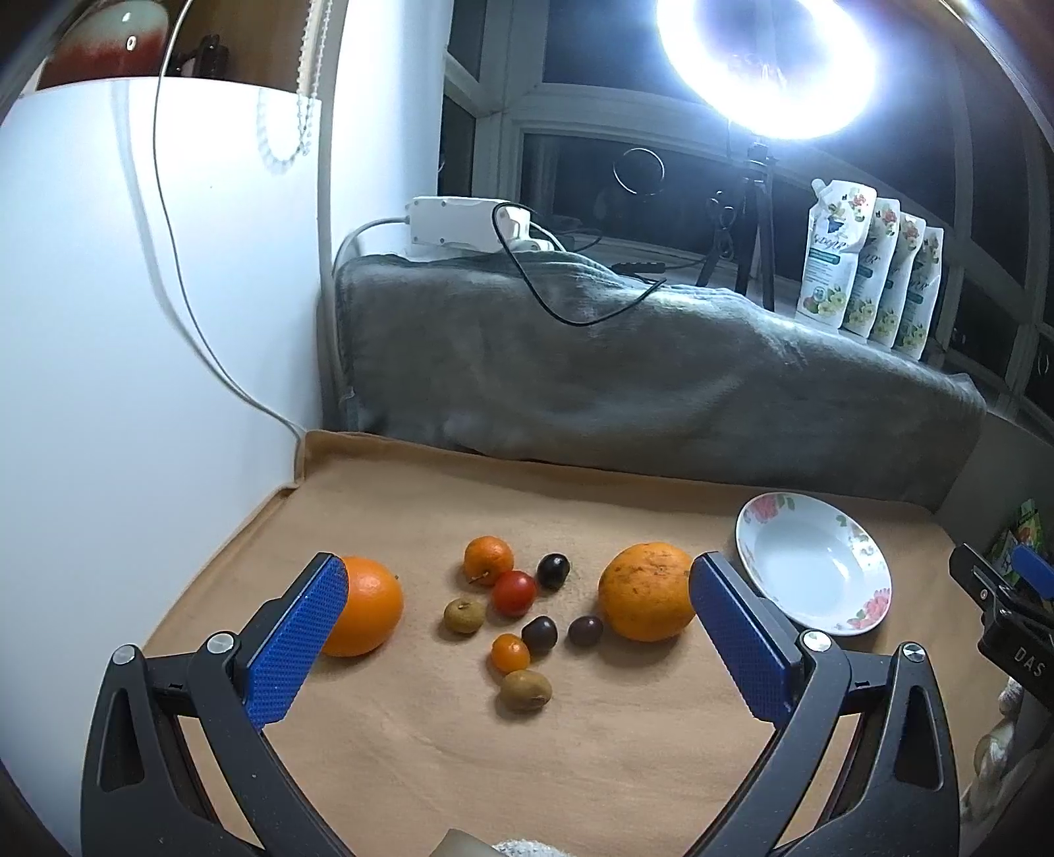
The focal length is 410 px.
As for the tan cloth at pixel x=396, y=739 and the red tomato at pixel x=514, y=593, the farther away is the red tomato.
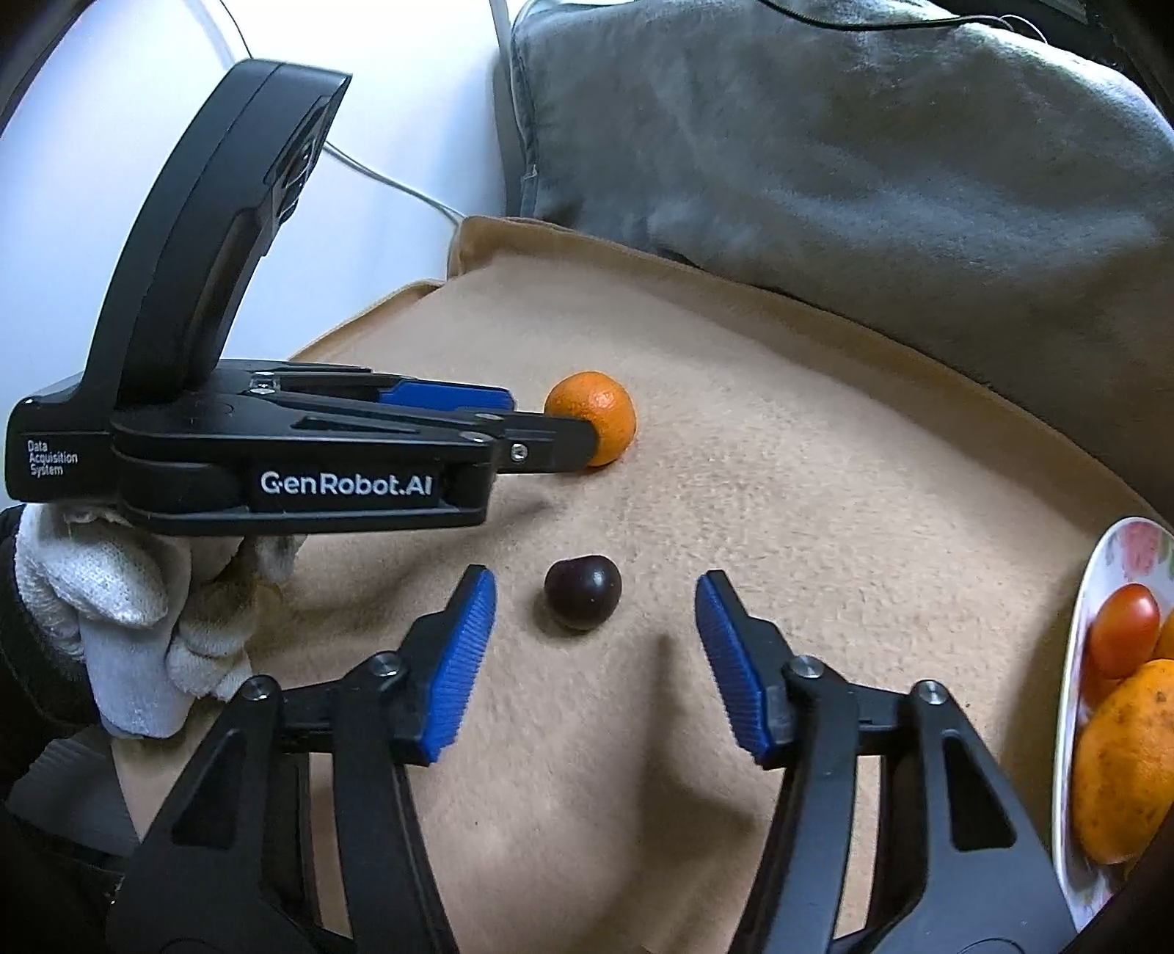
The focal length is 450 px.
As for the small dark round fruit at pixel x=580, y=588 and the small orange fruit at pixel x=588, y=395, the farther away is the small orange fruit.
